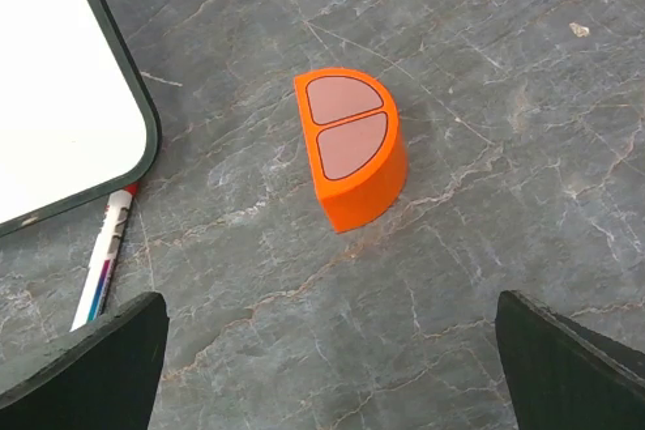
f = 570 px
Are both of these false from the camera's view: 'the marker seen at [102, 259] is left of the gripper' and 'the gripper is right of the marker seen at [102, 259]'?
No.

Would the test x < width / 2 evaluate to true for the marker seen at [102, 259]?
Yes.

